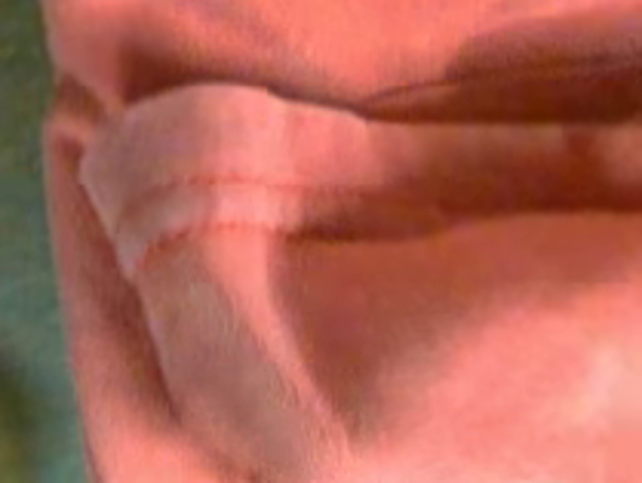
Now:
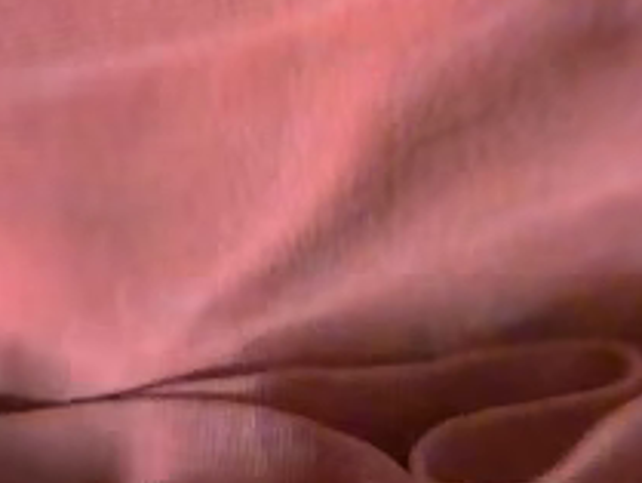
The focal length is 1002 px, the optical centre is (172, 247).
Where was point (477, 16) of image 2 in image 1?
out of view
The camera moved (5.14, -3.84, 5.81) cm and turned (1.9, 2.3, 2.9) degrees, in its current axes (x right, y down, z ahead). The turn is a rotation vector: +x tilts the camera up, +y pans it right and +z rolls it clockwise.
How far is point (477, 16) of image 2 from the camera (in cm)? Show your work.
Same point in image 1: out of view, so can't triangulate
Depth by eye ≈ 10.1 cm
